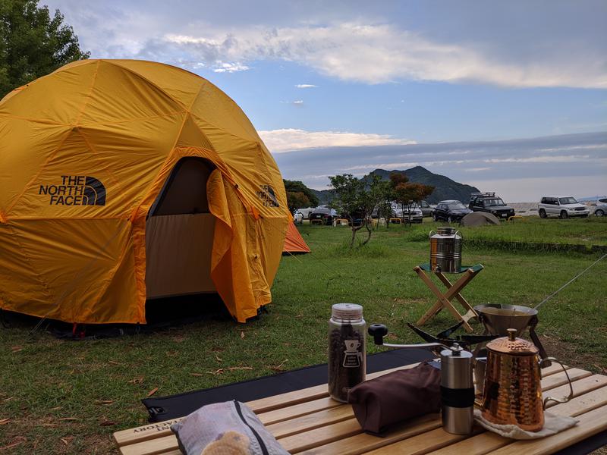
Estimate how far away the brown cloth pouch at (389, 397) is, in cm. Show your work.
Edges: (353, 413), (440, 381)
True span ≈ 35.6 cm
Span in pixels = √((440 - 353)² + (413 - 381)²) = 93 px
Focal length ≈ 510 px
Distance from the camera = focal length × true span / span in pixels = 510 × 35.6 / 93 = 195.2 cm
